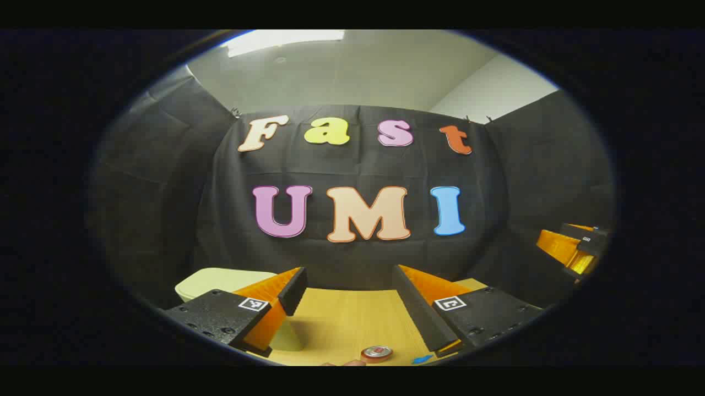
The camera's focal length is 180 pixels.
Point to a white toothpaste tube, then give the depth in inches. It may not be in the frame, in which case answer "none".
none
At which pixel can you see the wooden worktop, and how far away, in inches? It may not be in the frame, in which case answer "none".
(341,325), 19.3 inches
